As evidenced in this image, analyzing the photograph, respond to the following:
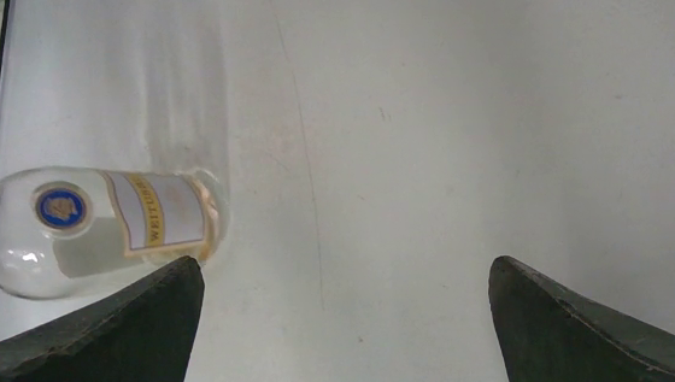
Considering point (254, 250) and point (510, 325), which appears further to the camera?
point (254, 250)

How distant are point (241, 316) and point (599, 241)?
0.28m

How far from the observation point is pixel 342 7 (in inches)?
15.75

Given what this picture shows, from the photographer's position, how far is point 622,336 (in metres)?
0.08

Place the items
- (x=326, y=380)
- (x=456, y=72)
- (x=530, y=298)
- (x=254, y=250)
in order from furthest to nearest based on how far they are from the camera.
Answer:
(x=254, y=250)
(x=326, y=380)
(x=456, y=72)
(x=530, y=298)

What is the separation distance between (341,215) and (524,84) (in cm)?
15.7

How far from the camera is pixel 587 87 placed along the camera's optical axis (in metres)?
0.32

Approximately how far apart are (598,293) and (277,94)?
0.900 ft

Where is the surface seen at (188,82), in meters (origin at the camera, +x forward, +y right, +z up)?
(0.470, -0.134, 0.097)

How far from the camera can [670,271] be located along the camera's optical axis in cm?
28.9

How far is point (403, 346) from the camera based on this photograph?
361 mm

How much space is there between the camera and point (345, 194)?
390 mm

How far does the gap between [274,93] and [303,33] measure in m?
0.05

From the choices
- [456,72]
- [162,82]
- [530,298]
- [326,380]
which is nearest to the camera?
[530,298]

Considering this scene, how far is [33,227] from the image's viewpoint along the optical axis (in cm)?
29.1

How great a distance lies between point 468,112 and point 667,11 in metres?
0.13

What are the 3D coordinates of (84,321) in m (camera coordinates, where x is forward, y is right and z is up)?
(0.097, -0.047, -0.024)

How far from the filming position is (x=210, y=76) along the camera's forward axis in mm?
458

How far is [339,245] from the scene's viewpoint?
1.277ft

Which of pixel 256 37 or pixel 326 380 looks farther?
pixel 256 37

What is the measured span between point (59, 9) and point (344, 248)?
42.6cm

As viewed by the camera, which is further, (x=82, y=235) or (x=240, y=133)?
(x=240, y=133)

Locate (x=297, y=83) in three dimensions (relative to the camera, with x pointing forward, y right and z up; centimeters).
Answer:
(41.6, -3.2, 8.5)
